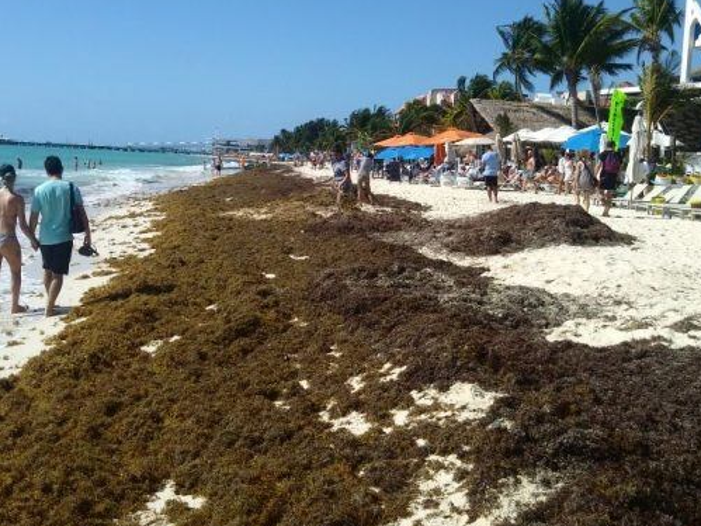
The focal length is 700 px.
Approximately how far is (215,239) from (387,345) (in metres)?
8.19

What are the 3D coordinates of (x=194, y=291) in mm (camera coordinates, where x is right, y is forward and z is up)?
(-1918, 8505, -352)

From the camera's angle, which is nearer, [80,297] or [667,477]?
[667,477]

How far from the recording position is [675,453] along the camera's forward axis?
3.83 metres

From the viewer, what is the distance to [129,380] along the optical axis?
557 centimetres

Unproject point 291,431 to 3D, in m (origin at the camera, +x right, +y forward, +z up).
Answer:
(-0.38, 4.52, -1.06)

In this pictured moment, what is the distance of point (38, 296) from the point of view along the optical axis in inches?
366

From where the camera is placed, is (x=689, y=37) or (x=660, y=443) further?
(x=689, y=37)

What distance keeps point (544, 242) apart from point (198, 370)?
624 cm

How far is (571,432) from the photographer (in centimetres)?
393

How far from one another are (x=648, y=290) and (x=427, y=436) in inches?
160

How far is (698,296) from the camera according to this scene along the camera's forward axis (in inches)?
279

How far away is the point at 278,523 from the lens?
361 centimetres

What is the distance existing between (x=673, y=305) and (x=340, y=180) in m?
13.4

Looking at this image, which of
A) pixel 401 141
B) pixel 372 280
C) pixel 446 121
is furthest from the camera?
pixel 446 121

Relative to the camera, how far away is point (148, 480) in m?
4.14

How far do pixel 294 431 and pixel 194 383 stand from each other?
1.29m

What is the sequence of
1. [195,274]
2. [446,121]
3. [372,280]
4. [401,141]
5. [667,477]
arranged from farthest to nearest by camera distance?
[446,121], [401,141], [195,274], [372,280], [667,477]

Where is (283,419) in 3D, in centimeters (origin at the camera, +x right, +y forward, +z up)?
(-45, 468, -103)

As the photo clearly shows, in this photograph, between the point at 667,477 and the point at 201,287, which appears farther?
the point at 201,287

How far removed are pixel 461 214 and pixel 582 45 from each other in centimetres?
2162

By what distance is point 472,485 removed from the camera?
144 inches

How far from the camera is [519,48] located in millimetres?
53889
